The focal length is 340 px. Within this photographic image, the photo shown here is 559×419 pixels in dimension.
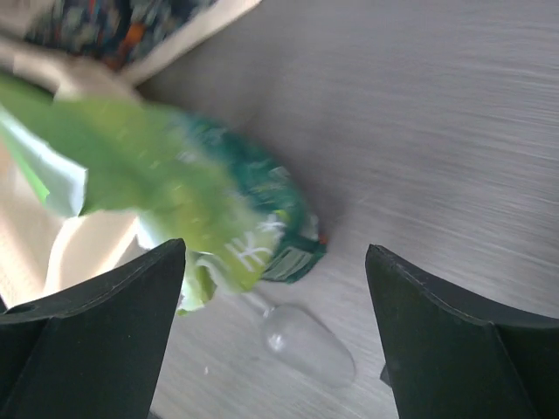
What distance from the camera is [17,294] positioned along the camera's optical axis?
0.48 m

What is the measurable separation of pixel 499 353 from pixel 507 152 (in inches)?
13.80

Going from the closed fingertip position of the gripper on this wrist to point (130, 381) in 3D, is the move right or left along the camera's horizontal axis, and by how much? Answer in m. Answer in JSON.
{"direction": "left", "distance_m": 0.040}

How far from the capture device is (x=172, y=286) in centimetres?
13.3

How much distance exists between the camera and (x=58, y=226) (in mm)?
589

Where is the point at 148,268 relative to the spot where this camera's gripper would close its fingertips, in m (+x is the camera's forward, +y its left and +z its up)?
(-0.040, 0.040, -0.001)

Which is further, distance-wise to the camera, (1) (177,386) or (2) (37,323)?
(1) (177,386)

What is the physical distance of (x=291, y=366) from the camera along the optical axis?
1.342 feet

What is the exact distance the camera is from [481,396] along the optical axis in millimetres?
68

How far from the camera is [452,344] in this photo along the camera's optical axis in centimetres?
7.6

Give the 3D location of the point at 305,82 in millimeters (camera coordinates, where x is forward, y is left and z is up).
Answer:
(435, -31, 161)

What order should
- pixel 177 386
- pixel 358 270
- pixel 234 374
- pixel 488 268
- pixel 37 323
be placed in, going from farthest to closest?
pixel 177 386
pixel 234 374
pixel 358 270
pixel 488 268
pixel 37 323

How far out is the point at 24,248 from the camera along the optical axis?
51.4 centimetres

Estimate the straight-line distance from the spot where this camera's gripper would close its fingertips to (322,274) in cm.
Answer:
26.7

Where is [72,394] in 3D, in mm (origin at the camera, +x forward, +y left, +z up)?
(72, 45, -40)

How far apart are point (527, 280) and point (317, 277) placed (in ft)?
0.69

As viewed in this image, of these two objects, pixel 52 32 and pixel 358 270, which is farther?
pixel 52 32

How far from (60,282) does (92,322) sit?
39.5 centimetres

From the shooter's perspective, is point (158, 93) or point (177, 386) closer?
point (177, 386)

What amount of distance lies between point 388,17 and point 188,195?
0.34m

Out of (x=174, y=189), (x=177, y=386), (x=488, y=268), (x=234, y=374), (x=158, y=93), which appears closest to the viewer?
(x=174, y=189)

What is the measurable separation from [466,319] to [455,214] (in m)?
0.32

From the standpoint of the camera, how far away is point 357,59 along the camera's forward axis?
41.1 centimetres

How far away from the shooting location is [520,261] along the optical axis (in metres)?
0.33

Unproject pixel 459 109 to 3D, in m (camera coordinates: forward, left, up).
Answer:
(0.362, -0.191, 0.106)

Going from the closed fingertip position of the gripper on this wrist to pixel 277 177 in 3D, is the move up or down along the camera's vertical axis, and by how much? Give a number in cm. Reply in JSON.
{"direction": "up", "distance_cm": 4.7}

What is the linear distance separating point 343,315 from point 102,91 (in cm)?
41.2
